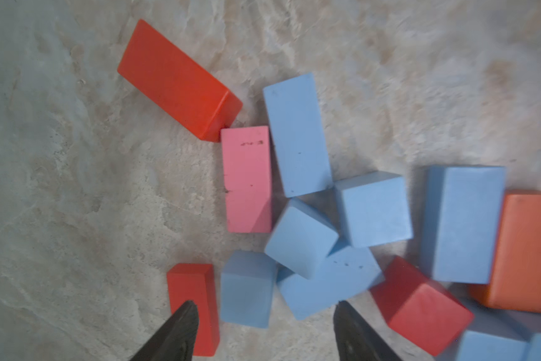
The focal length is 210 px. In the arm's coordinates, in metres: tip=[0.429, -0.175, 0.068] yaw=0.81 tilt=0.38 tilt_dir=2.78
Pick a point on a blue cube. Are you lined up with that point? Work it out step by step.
Blue cube: at (246, 288)
Going straight down, the gripper lands at: (273, 281)
Offset right in the picture ~ -0.015 m
Offset up in the picture ~ -0.005 m
Picture right, in the arm's axes = (cos(yaw), sin(yaw)) = (cos(0.81), sin(0.81)) = (0.689, 0.724)
Picture up, in the arm's axes = (-sin(yaw), cos(yaw)) = (-0.724, 0.689)
Move = offset right * picture right + offset up * picture up = -0.015 * (0.689, 0.724) + (-0.005) * (-0.724, 0.689) = (-0.007, -0.014) m
Target = tip + move = (0.429, -0.175) + (-0.007, -0.014) = (0.422, -0.189) m
Distance to move = sqrt((-0.007)**2 + (-0.014)**2) = 0.016 m
Lined up (within 0.02 m)? 0.016 < 0.02, so yes
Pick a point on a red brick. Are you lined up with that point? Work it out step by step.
Red brick: at (191, 284)
Going straight down, the gripper lands at: (273, 281)
Offset right in the picture ~ -0.056 m
Offset up in the picture ~ -0.013 m
Picture right, in the arm's axes = (cos(yaw), sin(yaw)) = (cos(0.81), sin(0.81)) = (0.689, 0.724)
Picture up, in the arm's axes = (-sin(yaw), cos(yaw)) = (-0.724, 0.689)
Move = offset right * picture right + offset up * picture up = -0.056 * (0.689, 0.724) + (-0.013) * (-0.724, 0.689) = (-0.029, -0.050) m
Target = tip + move = (0.429, -0.175) + (-0.029, -0.050) = (0.400, -0.225) m
Distance to move = sqrt((-0.029)**2 + (-0.050)**2) = 0.058 m
Lined up (within 0.02 m)? 0.058 >= 0.02, so no
